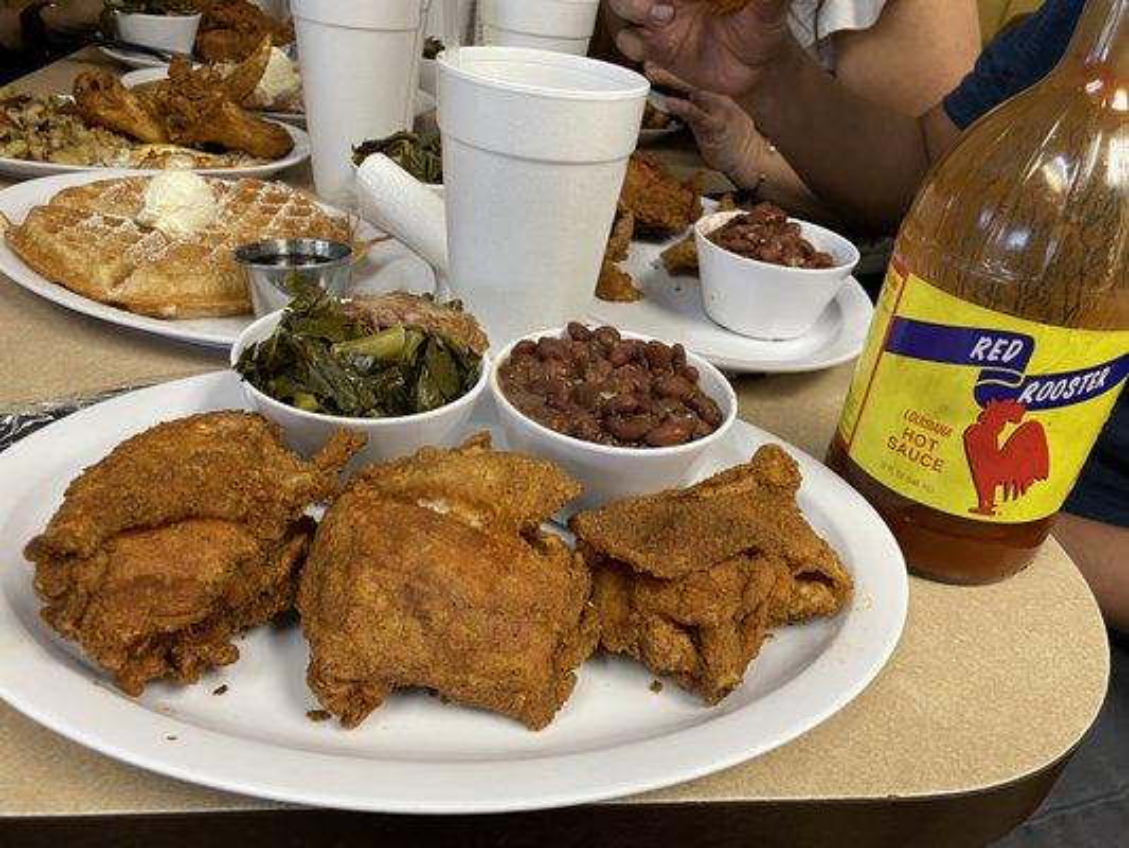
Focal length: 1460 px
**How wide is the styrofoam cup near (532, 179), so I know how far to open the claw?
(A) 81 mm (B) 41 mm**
(A)

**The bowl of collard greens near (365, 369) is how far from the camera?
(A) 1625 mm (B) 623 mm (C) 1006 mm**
(B)

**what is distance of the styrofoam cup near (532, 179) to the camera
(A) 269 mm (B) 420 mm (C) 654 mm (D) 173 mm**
(C)

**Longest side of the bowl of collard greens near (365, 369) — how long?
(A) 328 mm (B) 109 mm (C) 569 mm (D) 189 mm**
(B)

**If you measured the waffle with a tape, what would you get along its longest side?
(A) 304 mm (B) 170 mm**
(B)

